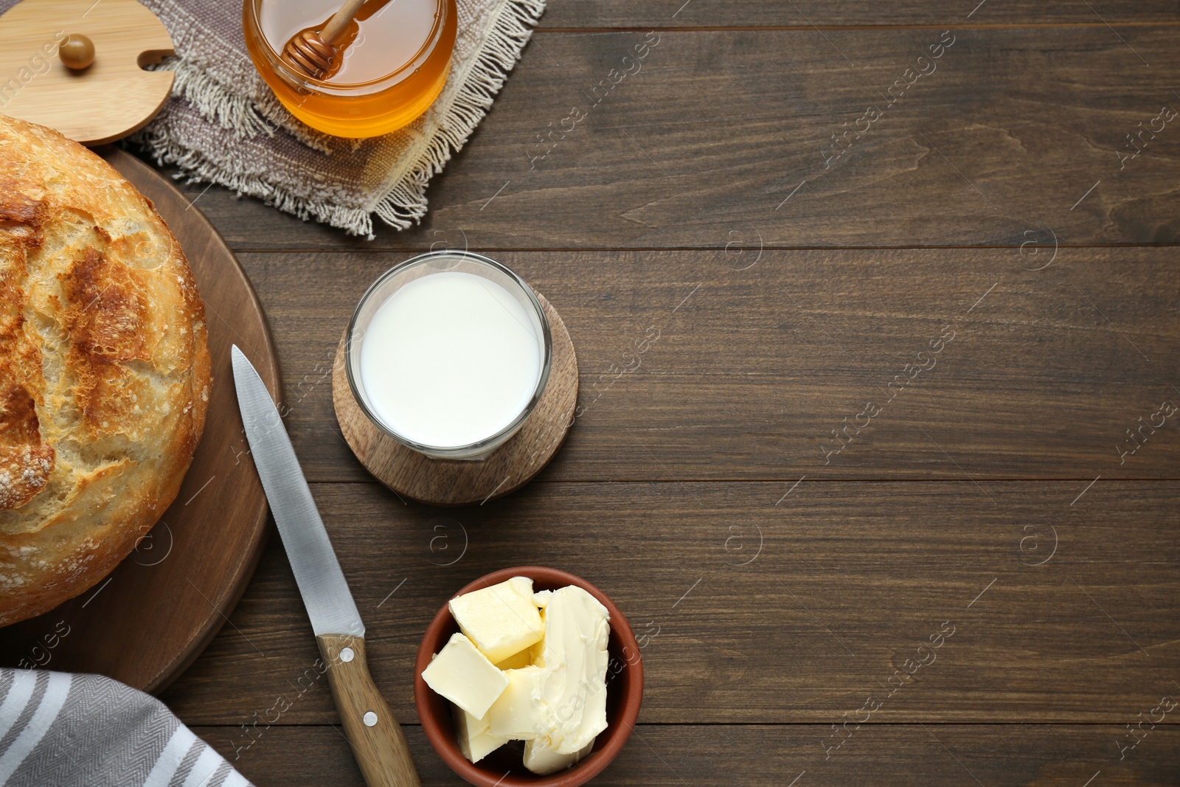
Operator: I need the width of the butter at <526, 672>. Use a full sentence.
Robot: The span of the butter at <526, 672> from edge to edge is 7.4 cm.
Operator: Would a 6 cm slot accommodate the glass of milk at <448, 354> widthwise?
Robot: no
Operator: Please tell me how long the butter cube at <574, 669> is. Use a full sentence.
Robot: Taking its longest dimension, the butter cube at <574, 669> measures about 6.3 cm.
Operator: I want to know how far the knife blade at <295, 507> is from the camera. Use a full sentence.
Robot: The knife blade at <295, 507> lies at roughly 45.3 cm from the camera.
